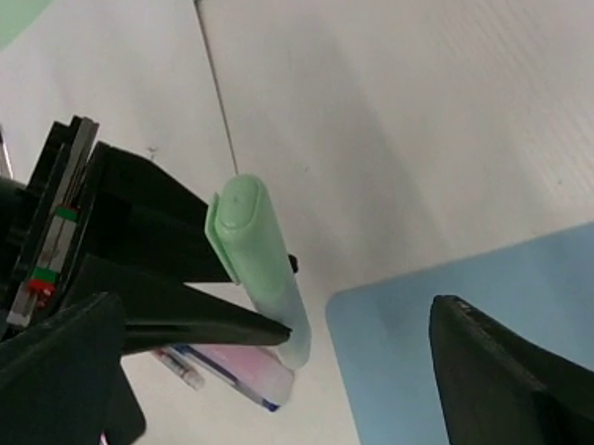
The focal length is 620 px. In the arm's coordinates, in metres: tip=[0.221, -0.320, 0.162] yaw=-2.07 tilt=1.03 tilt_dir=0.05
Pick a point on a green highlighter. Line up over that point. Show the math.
Green highlighter: pixel (243, 228)
Going straight down, the gripper lands at: (529, 261)
Error right in the picture ≈ -0.028 m
Error up in the picture ≈ 0.019 m
Picture right, in the arm's axes = (cos(yaw), sin(yaw)) = (cos(-2.07), sin(-2.07)) = (-0.479, -0.878)
Picture up, in the arm's axes = (-sin(yaw), cos(yaw)) = (0.878, -0.479)
Move = error right × picture right + error up × picture up = -0.028 × (-0.479, -0.878) + 0.019 × (0.878, -0.479) = (0.030, 0.015) m
Goal = tip + move = (0.221, -0.320) + (0.030, 0.015) = (0.251, -0.305) m
Length of the move = √(0.030² + 0.015²) = 0.034 m
Lined up already (within 0.02 m)? 0.034 ≥ 0.02, so no
